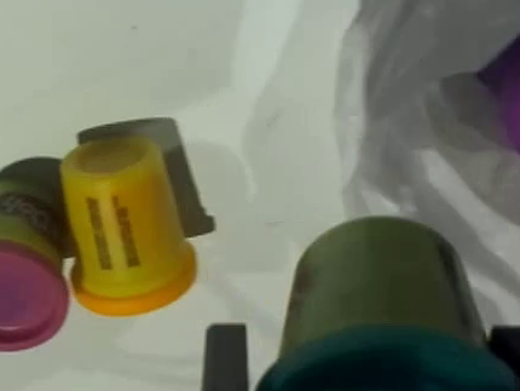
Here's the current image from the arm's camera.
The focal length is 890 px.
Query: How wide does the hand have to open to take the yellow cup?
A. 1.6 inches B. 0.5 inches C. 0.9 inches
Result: A
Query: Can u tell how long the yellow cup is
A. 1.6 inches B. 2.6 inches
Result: B
